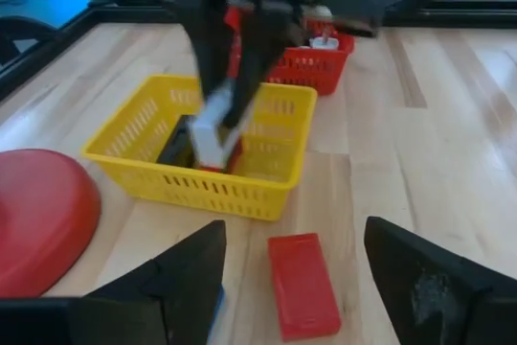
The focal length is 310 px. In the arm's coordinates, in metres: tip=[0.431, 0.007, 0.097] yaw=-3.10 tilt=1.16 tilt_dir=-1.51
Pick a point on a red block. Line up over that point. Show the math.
Red block: at (308, 311)
Spot straight below the gripper: (296, 326)
Error right in the picture ≈ 0.008 m
Error up in the picture ≈ 0.008 m
Picture right, in the arm's axes = (cos(yaw), sin(yaw)) = (cos(-3.10), sin(-3.10)) = (-0.999, -0.042)
Picture up, in the arm's axes = (-sin(yaw), cos(yaw)) = (0.042, -0.999)
Move = error right · picture right + error up · picture up = 0.008 · (-0.999, -0.042) + 0.008 · (0.042, -0.999) = (-0.008, -0.008) m
Target = tip + move = (0.431, 0.007) + (-0.008, -0.008) = (0.423, -0.001) m
Distance to move = √((-0.008)² + (-0.008)²) = 0.011 m
Lined up before the move (within 0.02 m)? 0.011 < 0.02, so yes
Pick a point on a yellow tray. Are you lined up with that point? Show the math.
Yellow tray: at (246, 193)
Spot straight below the gripper: (296, 326)
Error right in the picture ≈ -0.029 m
Error up in the picture ≈ 0.075 m
Picture right, in the arm's axes = (cos(yaw), sin(yaw)) = (cos(-3.10), sin(-3.10)) = (-0.999, -0.042)
Picture up, in the arm's axes = (-sin(yaw), cos(yaw)) = (0.042, -0.999)
Move = error right · picture right + error up · picture up = -0.029 · (-0.999, -0.042) + 0.075 · (0.042, -0.999) = (0.032, -0.074) m
Target = tip + move = (0.431, 0.007) + (0.032, -0.074) = (0.463, -0.067) m
Distance to move = √(0.032² + (-0.074)²) = 0.081 m
Lined up (within 0.02 m)? 0.081 ≥ 0.02, so no
